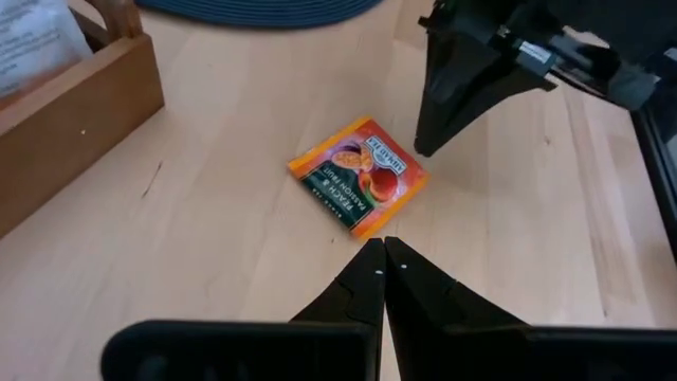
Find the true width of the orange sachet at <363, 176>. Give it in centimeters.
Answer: 6 cm
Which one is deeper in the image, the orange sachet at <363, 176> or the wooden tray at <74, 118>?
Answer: the orange sachet
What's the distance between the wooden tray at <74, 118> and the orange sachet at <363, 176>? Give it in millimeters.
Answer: 148 mm
